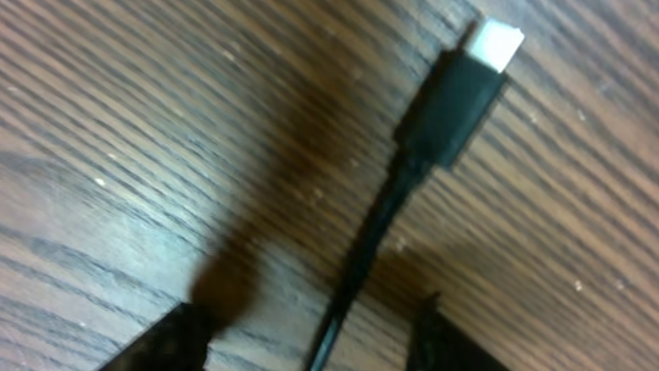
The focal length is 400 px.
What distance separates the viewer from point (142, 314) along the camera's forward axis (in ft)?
0.324

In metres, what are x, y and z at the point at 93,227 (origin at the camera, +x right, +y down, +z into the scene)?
(-0.056, 0.010, 0.091)

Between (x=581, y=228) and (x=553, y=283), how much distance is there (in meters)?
0.015

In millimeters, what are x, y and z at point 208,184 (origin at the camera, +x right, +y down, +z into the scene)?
(-27, 0, 87)

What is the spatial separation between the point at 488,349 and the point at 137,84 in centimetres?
10.2

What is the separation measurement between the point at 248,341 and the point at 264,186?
0.043m

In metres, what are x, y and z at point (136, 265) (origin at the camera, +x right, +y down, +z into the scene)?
(-0.047, 0.019, 0.094)

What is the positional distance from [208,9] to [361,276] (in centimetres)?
6.6

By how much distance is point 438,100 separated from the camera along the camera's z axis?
76mm

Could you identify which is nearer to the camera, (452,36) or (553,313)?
(452,36)

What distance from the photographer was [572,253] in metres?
0.091

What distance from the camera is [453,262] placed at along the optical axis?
9.2cm

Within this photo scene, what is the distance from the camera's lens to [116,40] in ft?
0.251

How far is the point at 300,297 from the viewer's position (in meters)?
0.096

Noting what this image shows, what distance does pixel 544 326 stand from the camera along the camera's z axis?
9.8 cm

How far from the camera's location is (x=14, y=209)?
0.089 metres

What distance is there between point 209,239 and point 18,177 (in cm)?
4.6

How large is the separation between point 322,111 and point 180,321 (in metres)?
0.052

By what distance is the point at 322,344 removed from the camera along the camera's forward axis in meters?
0.100
